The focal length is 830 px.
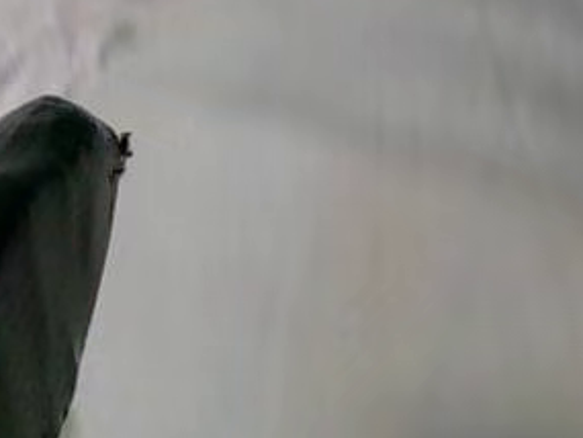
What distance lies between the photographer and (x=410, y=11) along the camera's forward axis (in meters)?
0.24

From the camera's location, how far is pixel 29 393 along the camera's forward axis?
0.255 ft

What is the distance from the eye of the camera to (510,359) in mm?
140

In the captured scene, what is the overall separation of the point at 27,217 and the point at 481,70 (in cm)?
15.2

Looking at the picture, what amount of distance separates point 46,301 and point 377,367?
0.08 meters

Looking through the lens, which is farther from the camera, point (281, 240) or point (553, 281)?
point (281, 240)

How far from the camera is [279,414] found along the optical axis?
0.15 m

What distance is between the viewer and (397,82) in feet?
0.68

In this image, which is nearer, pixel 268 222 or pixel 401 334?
pixel 401 334

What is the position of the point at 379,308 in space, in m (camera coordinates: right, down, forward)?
(0.017, 0.016, 0.159)

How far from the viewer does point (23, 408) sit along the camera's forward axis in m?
0.08

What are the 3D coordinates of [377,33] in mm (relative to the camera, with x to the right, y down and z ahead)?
(25, -53, 233)

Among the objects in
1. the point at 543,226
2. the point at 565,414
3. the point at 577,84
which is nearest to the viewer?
the point at 565,414

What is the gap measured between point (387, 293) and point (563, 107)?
0.06 metres

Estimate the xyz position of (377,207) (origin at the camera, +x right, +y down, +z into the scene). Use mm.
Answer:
(18, -3, 177)

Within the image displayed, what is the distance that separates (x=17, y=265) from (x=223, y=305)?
0.10 metres

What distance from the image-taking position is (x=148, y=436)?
0.530ft

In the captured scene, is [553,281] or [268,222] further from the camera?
[268,222]

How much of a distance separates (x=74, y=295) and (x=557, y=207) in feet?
0.34

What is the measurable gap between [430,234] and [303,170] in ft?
0.13

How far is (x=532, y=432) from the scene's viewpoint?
0.424 ft

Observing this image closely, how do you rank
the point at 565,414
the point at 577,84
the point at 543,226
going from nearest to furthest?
the point at 565,414 → the point at 543,226 → the point at 577,84

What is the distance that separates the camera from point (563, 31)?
210 millimetres
